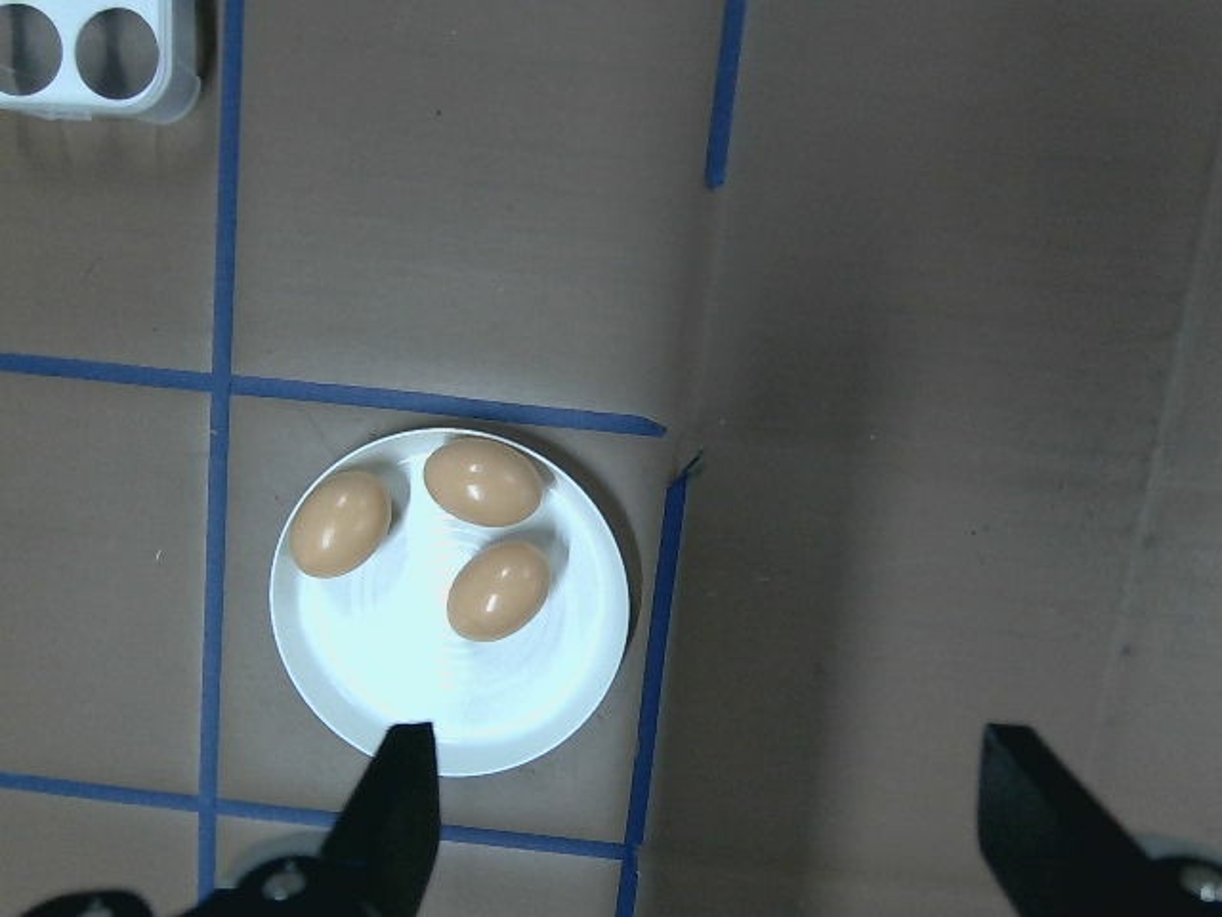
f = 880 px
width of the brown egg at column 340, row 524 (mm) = 55
